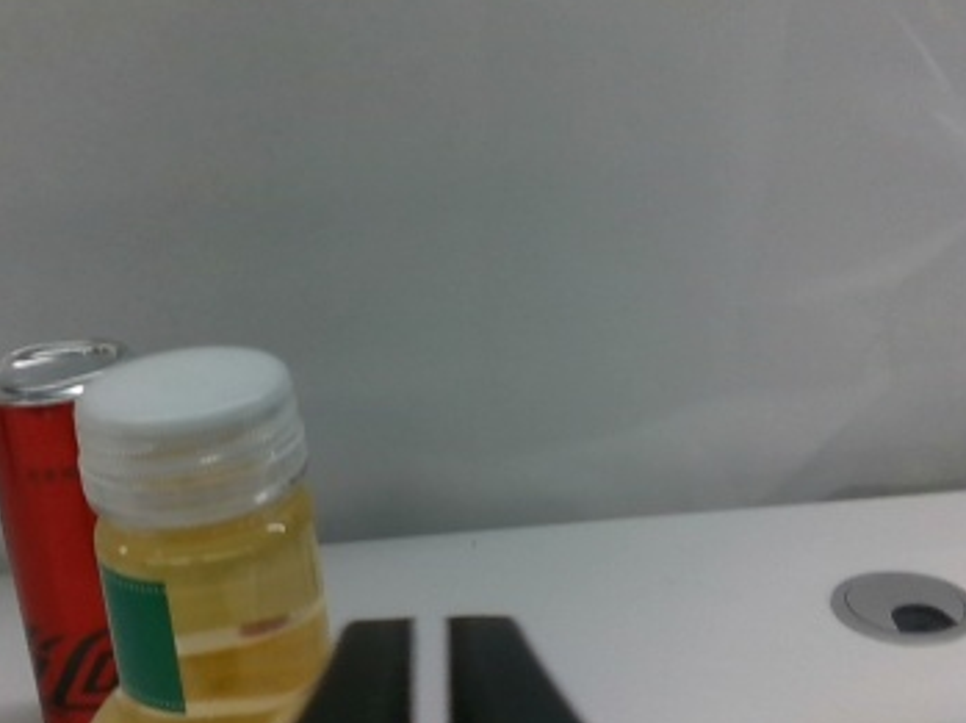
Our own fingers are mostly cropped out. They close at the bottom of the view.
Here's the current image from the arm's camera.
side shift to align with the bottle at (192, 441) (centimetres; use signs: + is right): -4.0
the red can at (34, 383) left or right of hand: left
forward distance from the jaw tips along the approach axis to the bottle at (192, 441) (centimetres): 9.4
